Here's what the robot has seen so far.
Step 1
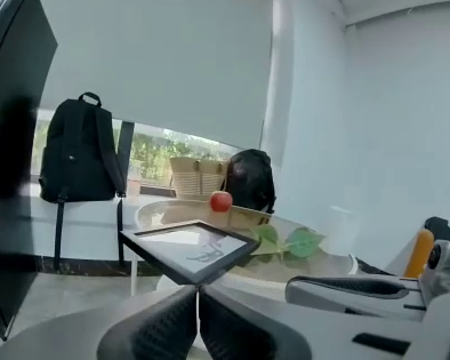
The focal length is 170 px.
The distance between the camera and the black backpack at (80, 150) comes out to 569 mm.
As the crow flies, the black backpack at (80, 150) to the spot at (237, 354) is 815 mm.
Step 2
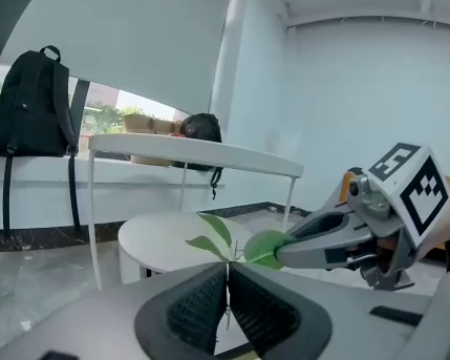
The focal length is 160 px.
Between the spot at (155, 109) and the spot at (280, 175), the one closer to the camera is the spot at (280, 175).
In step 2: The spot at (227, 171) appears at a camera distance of 1261 mm.
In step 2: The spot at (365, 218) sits 129 mm from the camera.
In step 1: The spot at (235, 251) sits 258 mm from the camera.
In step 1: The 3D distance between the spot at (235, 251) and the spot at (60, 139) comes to 768 mm.
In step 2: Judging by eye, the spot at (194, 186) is 1038 mm from the camera.
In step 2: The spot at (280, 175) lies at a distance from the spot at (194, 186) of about 826 mm.
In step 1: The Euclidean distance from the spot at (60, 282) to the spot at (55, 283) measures 25 mm.
